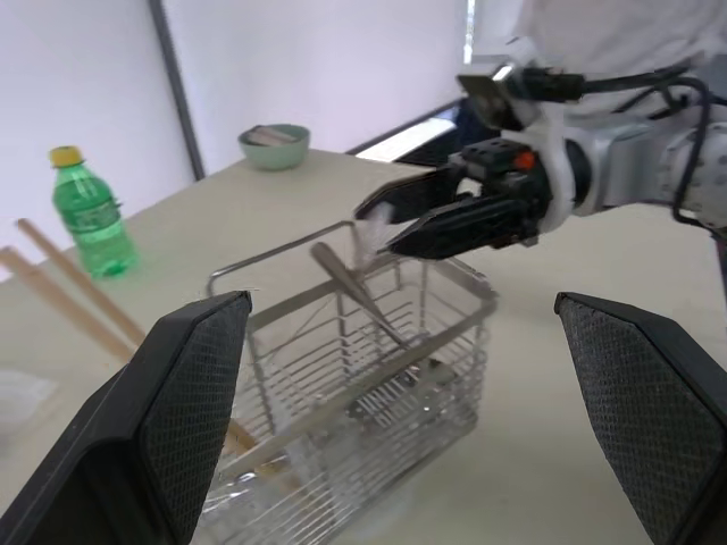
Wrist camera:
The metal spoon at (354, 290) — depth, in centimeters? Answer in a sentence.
The range from the camera to the metal spoon at (354, 290) is 28.0 centimeters.
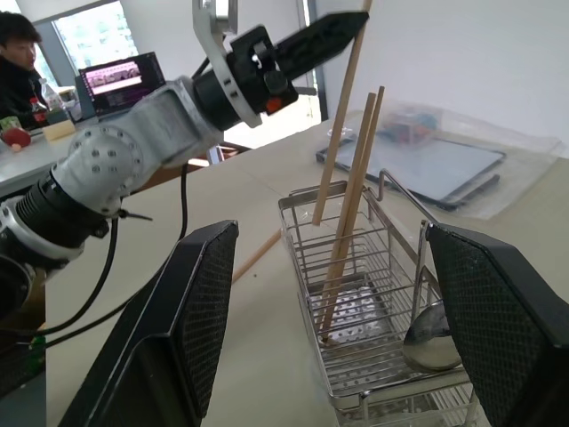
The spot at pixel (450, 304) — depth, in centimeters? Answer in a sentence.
The range from the camera to the spot at pixel (450, 304) is 8.9 centimeters.
